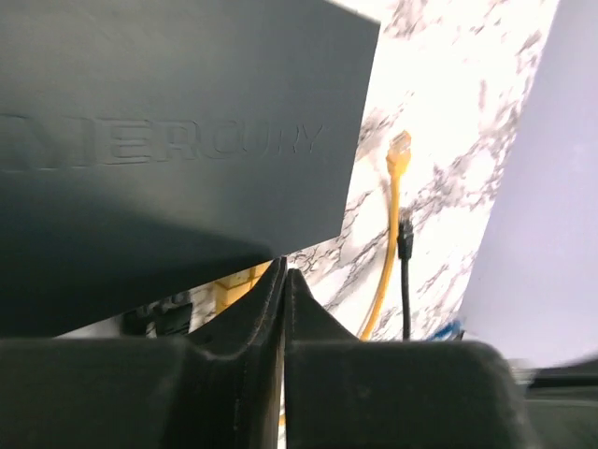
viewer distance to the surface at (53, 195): 0.082m.
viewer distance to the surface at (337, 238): 0.239m.
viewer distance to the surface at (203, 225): 0.118m.
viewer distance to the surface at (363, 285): 0.298m.
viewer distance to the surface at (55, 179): 0.082m.
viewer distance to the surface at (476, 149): 0.406m.
